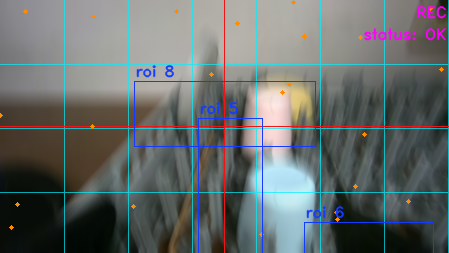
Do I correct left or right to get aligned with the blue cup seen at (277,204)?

right

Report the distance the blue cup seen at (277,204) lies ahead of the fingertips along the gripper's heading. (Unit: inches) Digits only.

2.6

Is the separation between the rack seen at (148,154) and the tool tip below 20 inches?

yes

